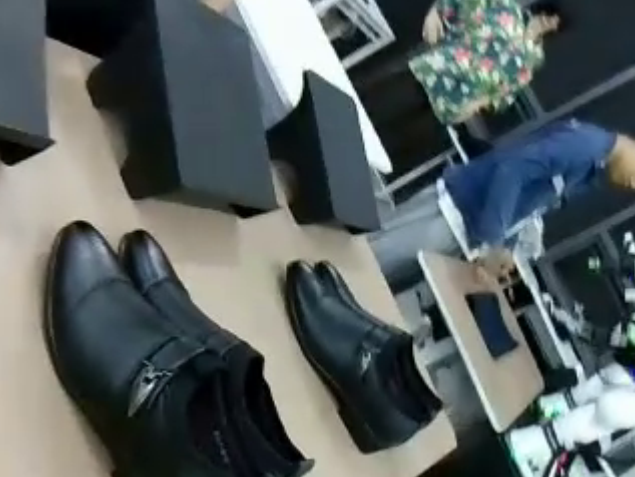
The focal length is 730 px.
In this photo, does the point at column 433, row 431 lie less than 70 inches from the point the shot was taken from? Yep
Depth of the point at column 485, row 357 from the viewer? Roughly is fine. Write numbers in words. Ninety inches
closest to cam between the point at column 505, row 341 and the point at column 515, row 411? The point at column 515, row 411
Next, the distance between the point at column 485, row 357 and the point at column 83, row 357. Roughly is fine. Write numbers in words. Seventy-six inches
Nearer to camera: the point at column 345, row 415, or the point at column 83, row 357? The point at column 83, row 357
